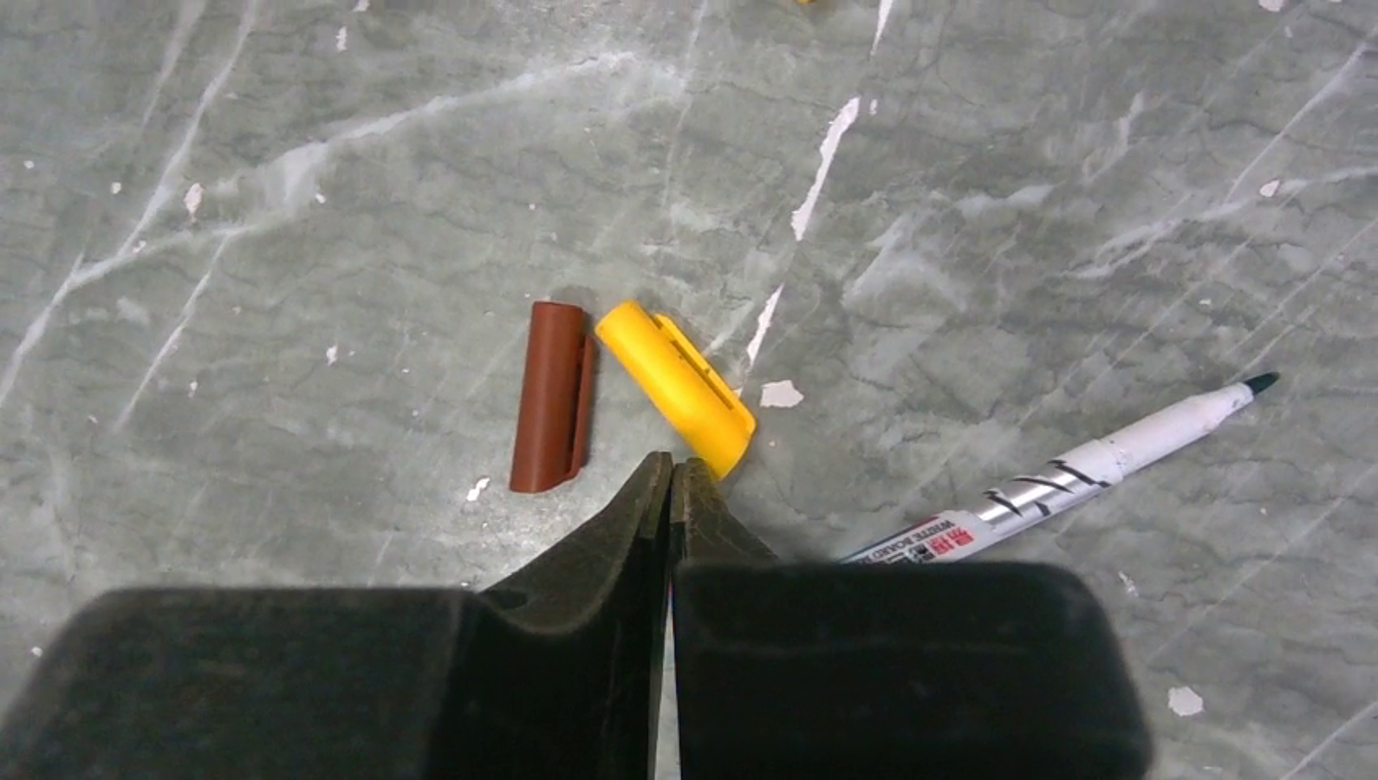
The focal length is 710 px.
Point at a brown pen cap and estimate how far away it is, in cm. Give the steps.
Pixel: (550, 395)
Edge pixels: (545, 491), (569, 304)
Span in pixels = sqrt((569 - 545)^2 + (491 - 304)^2) = 189 px
Actual span ≈ 4.1 cm
Depth = focal length * actual span / span in pixels = 710 * 4.1 / 189 = 15.4 cm
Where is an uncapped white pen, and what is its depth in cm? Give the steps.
Pixel: (1073, 480)
Edge pixels: (1055, 459), (1077, 506)
Span in pixels = sqrt((1077 - 1055)^2 + (506 - 459)^2) = 52 px
Actual span ≈ 1.0 cm
Depth = focal length * actual span / span in pixels = 710 * 1.0 / 52 = 13.7 cm
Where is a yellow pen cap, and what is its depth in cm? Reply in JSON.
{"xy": [675, 385], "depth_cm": 14.8}
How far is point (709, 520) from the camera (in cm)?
10.4
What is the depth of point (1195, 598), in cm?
15.1
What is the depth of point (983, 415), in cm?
15.1
